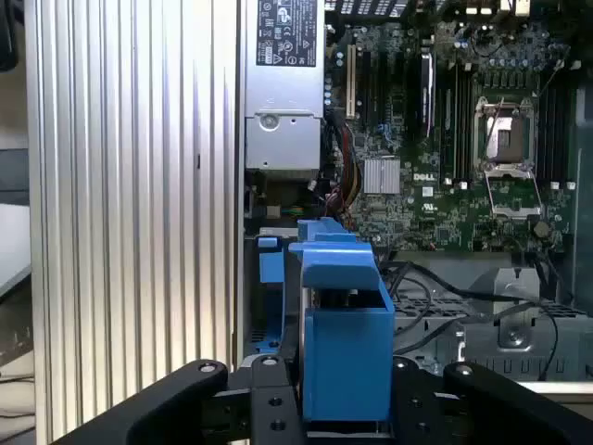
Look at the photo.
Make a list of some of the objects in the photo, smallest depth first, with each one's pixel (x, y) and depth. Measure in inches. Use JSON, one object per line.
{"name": "black cable", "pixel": [467, 319], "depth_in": 13.8}
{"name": "green computer motherboard", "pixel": [417, 96], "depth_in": 15.8}
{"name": "ribbed silver metal panel", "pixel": [381, 175], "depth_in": 17.8}
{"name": "ribbed silver metal panel", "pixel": [132, 106], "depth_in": 18.2}
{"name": "black cable", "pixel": [537, 264], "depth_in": 18.4}
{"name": "black cable", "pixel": [406, 267], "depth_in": 18.5}

